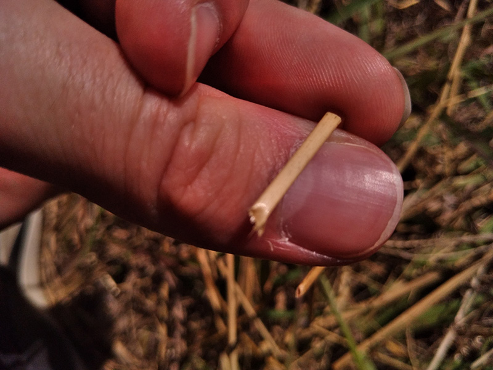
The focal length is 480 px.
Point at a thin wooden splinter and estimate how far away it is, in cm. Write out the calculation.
Position in the image: (291, 172)
Edge pixels: (253, 230), (334, 114)
Apparent size = sqrt((334 - 253)**2 + (230 - 114)**2) = 141 px
Physical size ~ 1.7 cm
Depth = focal length * physical size / apparent size = 480 * 1.7 / 141 = 5.8 cm
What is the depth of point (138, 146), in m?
0.062
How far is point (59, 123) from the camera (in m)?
0.058
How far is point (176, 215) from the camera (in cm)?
6.7
